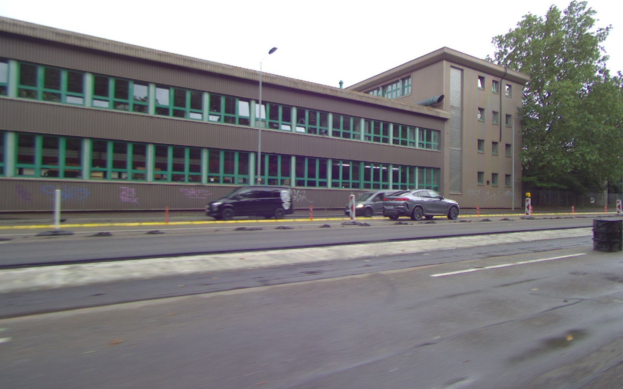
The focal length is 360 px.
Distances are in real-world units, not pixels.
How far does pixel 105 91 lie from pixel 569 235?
30.4m

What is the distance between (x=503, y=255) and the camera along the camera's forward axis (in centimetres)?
874

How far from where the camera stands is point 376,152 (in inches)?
1347

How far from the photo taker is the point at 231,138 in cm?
2669

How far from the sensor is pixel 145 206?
2380cm

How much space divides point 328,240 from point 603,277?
19.7ft

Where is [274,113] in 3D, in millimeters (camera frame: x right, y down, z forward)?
(-3529, -7397, 34172)

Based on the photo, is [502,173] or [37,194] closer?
[37,194]

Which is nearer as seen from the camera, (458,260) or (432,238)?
(458,260)

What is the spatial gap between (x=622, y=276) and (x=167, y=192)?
23.6m

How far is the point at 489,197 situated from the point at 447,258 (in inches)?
1583

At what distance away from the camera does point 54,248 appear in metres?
7.17

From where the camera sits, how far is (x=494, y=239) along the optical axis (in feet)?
40.0

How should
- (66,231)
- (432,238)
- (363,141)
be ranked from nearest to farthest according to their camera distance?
(66,231)
(432,238)
(363,141)

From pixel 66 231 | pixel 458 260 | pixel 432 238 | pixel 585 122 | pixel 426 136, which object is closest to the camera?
pixel 458 260

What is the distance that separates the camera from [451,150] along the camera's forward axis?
40.2 m

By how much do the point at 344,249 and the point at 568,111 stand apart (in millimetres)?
53520

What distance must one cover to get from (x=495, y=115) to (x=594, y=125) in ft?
37.0

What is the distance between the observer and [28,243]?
7429 millimetres

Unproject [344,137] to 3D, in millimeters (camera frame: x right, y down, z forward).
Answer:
(3010, -4946, 32372)

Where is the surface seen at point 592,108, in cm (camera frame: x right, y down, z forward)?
(3700, -1093, 4734)

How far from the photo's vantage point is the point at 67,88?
2152 centimetres

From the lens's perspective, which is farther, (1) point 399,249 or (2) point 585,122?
(2) point 585,122
